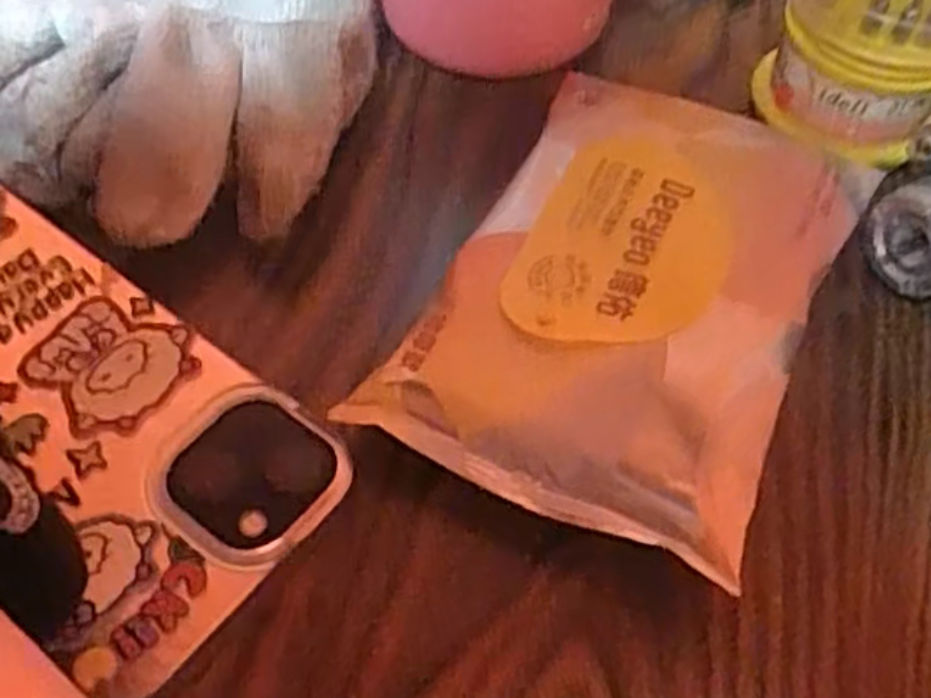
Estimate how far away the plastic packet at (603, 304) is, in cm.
23.1
